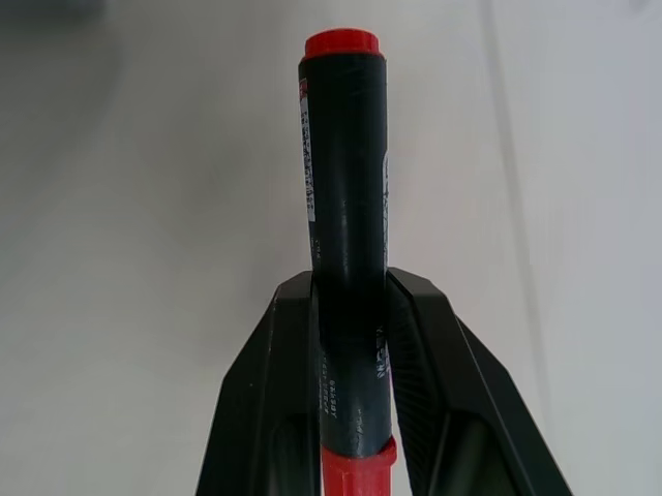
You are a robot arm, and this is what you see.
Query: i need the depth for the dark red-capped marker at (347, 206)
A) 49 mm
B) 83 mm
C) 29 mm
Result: B)
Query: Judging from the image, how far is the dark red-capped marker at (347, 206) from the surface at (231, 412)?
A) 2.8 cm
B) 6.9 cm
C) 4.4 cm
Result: C)
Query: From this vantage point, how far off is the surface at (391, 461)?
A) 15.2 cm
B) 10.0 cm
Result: B)
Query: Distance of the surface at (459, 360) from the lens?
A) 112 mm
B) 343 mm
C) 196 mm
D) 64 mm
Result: D)
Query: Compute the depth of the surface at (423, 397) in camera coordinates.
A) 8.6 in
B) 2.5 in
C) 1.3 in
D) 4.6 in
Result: B)
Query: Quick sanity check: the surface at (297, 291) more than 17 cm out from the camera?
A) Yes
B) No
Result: B)
